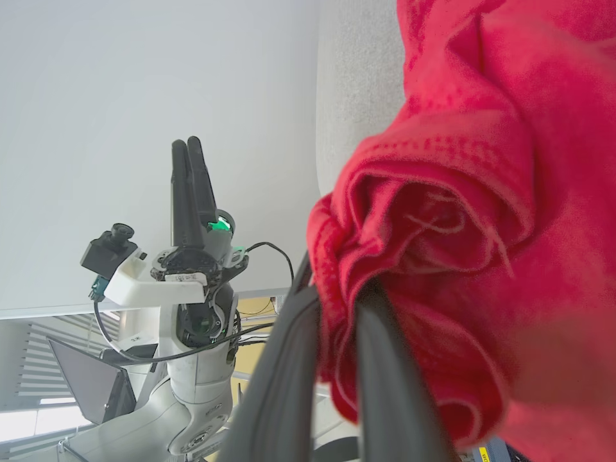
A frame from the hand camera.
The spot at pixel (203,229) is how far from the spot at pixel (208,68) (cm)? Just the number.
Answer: 41.9
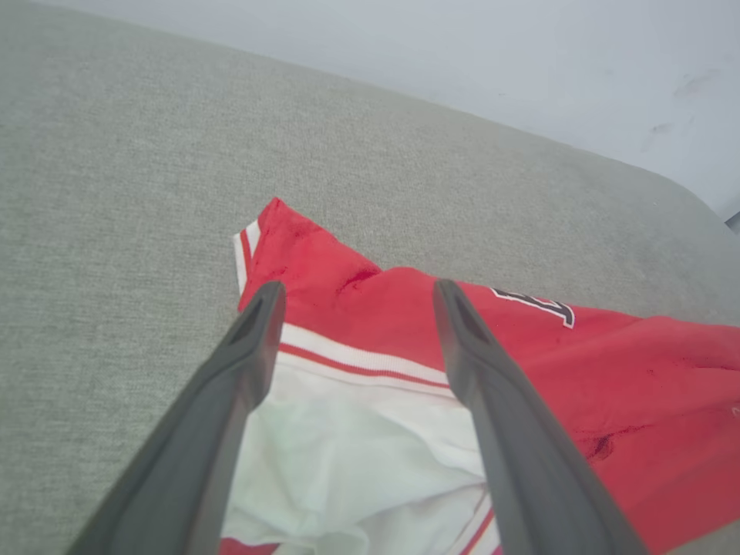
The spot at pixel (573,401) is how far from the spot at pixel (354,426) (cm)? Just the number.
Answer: 14.2
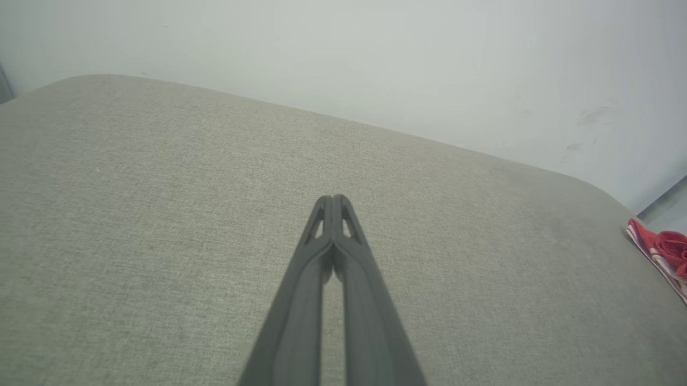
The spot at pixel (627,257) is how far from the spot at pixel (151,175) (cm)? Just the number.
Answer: 60.4
